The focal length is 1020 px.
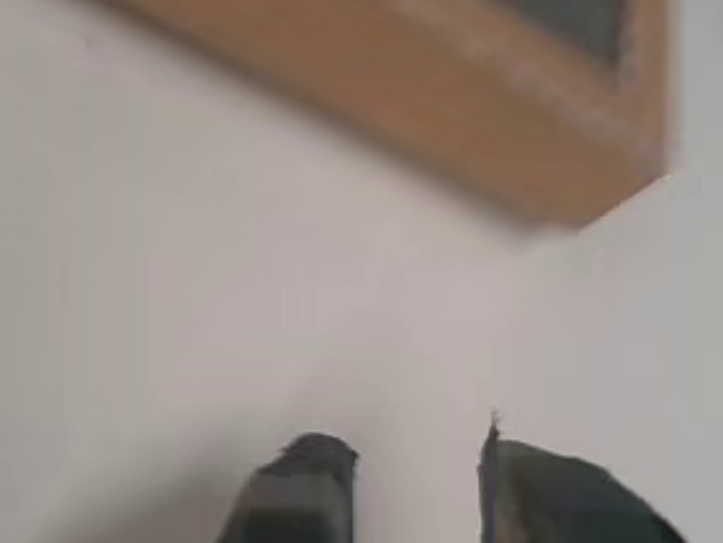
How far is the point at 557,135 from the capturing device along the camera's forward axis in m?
0.136

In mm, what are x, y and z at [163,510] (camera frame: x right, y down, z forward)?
(-21, 26, 108)

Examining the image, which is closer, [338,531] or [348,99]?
[338,531]

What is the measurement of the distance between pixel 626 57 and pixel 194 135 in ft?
0.200

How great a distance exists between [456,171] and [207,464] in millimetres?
58

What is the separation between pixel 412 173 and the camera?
15.0 cm

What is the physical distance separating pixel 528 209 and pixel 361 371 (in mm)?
49

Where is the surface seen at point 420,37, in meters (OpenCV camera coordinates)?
(0.007, -0.028, 0.125)

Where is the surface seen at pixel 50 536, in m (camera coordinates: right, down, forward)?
(-0.032, 0.027, 0.100)

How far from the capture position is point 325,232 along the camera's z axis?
0.136 m

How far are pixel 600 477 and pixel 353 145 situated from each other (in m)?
0.071

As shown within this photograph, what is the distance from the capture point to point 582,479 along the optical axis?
0.281 ft

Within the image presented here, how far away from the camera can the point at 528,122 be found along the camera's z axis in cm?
13.5

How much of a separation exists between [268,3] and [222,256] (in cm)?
3.0

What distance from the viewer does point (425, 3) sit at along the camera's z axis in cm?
12.4

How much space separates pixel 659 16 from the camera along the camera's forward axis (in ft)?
0.506

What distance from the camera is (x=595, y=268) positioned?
0.167 meters

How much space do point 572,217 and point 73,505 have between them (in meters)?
0.082

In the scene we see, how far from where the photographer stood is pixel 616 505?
8.2 centimetres
